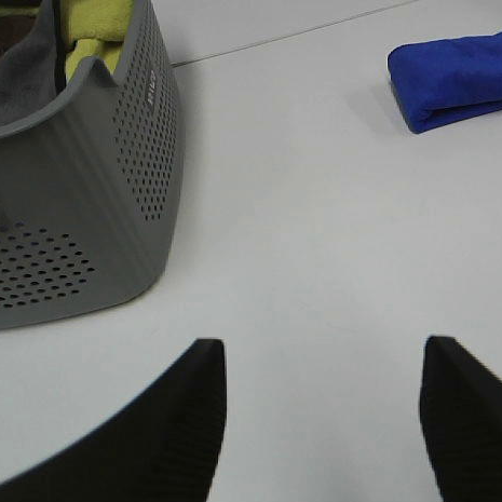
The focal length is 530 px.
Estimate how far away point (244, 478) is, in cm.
35.3
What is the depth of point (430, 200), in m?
0.49
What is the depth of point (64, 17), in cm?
47.9
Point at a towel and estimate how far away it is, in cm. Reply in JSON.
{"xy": [447, 81], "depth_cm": 53.6}
